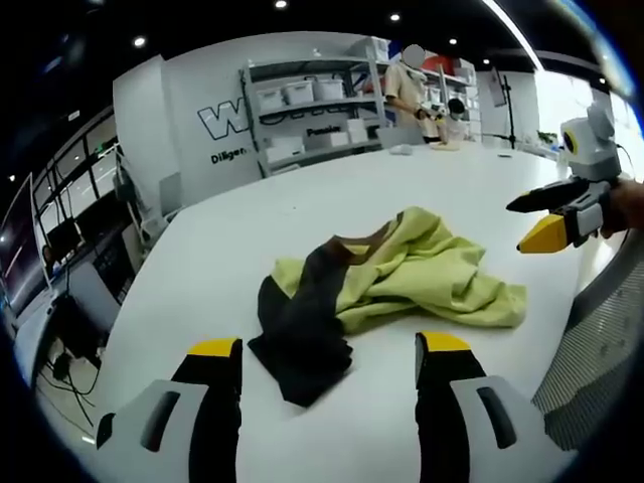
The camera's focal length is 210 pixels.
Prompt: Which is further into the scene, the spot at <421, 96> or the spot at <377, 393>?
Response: spot at <421, 96>

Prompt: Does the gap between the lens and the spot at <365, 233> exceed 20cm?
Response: Yes.

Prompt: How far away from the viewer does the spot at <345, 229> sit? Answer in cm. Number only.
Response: 40.4

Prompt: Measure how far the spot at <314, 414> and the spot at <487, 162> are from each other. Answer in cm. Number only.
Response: 111.5

